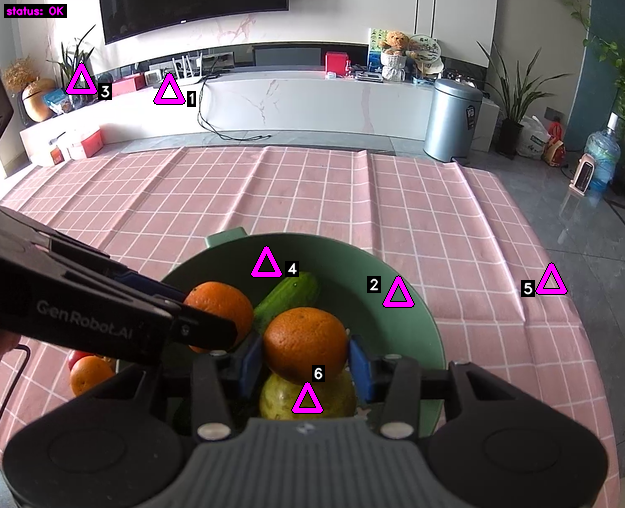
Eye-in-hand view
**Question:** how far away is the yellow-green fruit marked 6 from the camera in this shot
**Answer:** Roughly 6.5 in from the viewpoint.

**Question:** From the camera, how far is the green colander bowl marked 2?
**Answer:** Roughly 8.2 in.

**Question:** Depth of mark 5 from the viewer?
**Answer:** Estimated at 12.4 in.

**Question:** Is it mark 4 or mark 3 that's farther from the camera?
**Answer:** The farther one is mark 3.

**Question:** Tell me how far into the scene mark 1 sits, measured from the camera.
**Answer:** It's 58.2 in away.

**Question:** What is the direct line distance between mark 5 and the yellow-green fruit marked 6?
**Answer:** The distance is about 13.9 in.

